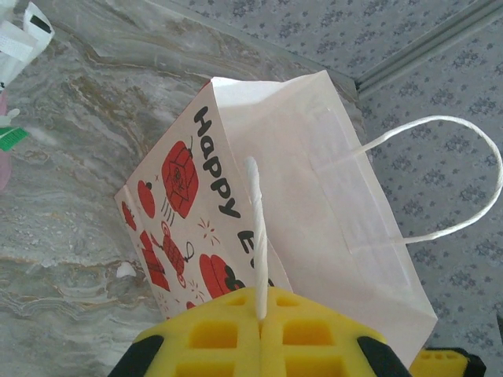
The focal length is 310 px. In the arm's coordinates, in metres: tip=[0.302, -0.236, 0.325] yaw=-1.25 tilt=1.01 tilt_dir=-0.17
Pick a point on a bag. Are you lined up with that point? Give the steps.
Bag: at (335, 239)
Where the gripper would land if lowered vertically: (82, 312)
Error right in the image ≈ 0.153 m
Error up in the image ≈ 0.060 m
Image right, in the arm's axes = (cos(yaw), sin(yaw)) = (cos(-1.25), sin(-1.25)) = (0.315, -0.949)
Image up, in the arm's axes = (-sin(yaw), cos(yaw)) = (0.949, 0.315)
Move = error right * image right + error up * image up = 0.153 * (0.315, -0.949) + 0.060 * (0.949, 0.315) = (0.105, -0.126) m
New position = tip + move = (0.302, -0.236) + (0.105, -0.126) = (0.407, -0.362) m
Distance to move = sqrt(0.105^2 + (-0.126)^2) = 0.164 m
Lined up (within 0.02 m)? 0.164 >= 0.02, so no
